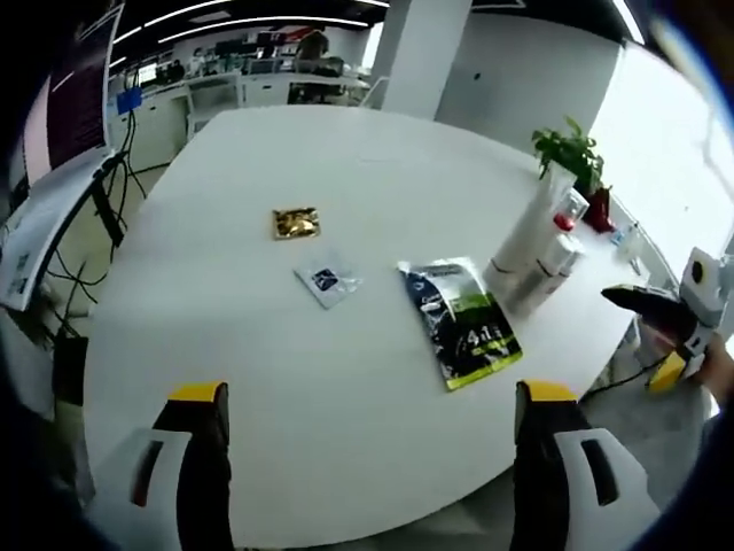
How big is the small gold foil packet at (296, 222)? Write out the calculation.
Real span ≈ 6.0 cm
Opposite edges: (274, 225), (318, 221)
Span in pixels = √((318 − 274)² + (225 − 221)²) = 44 px
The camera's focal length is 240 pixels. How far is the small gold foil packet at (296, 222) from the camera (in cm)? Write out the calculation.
Depth = focal length × real span ÷ span in pixels = 240 × 6.0 ÷ 44 = 32.7 cm
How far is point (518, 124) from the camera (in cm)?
200.7
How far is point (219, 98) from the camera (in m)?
1.117
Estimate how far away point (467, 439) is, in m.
0.174
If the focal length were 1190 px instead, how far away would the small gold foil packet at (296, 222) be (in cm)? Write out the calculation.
Depth = focal length × real span ÷ span in pixels = 1190 × 6.0 ÷ 44 = 162.3 cm
